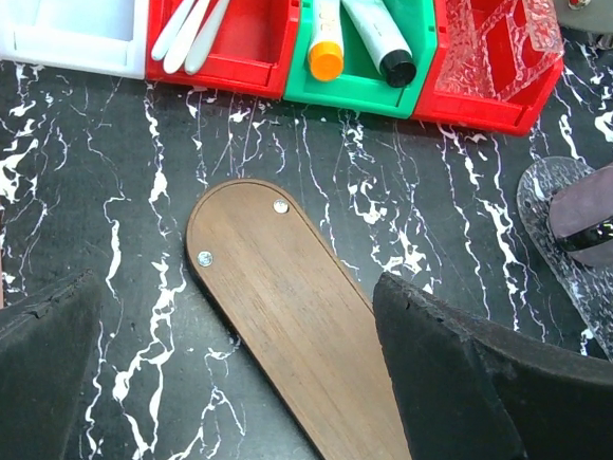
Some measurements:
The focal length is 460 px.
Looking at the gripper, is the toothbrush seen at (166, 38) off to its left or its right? Left, I think.
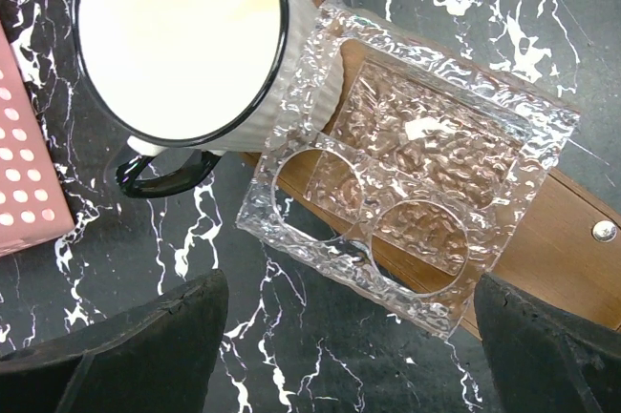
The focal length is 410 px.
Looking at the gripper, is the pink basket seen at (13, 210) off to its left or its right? Left, I think.
